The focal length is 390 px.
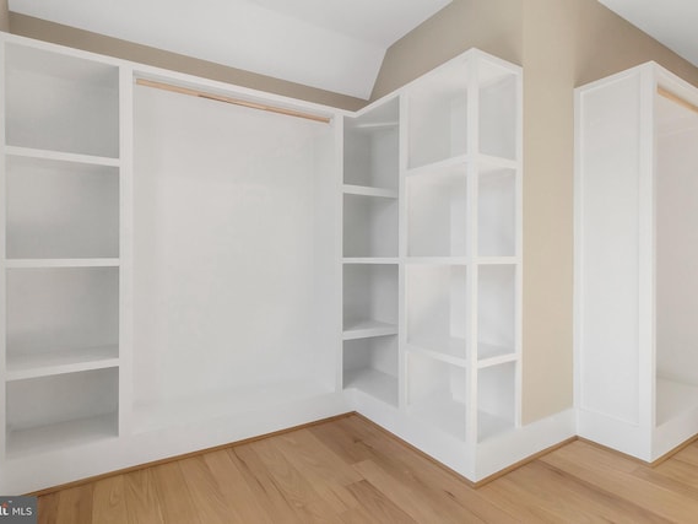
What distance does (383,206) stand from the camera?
8.56 feet

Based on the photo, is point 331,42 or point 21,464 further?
point 331,42

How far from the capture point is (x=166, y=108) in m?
2.05

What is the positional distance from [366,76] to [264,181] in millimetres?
1036

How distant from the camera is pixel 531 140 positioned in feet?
5.97

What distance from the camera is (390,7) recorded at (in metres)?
2.18

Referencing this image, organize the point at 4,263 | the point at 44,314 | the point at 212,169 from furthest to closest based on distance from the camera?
the point at 212,169
the point at 44,314
the point at 4,263

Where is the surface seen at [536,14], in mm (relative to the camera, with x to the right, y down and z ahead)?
(874, -1155, 1821)

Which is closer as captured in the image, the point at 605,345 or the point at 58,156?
the point at 58,156

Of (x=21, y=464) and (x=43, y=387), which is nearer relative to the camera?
(x=21, y=464)

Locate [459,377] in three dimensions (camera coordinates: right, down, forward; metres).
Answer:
(0.59, 0.62, 2.09)

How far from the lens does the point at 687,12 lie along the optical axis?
226 centimetres

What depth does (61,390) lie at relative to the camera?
1.84 meters

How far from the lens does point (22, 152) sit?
1.51 metres

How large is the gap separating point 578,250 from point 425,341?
905 millimetres

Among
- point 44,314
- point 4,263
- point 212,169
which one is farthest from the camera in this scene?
point 212,169

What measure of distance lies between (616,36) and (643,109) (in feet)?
2.65

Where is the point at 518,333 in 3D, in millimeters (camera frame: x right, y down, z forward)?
(761, 320, 1759)

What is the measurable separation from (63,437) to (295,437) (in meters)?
1.03

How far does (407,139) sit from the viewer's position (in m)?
2.00

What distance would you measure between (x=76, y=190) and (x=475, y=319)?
194 cm

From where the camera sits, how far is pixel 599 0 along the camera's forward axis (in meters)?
2.12

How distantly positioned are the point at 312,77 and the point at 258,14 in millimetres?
468
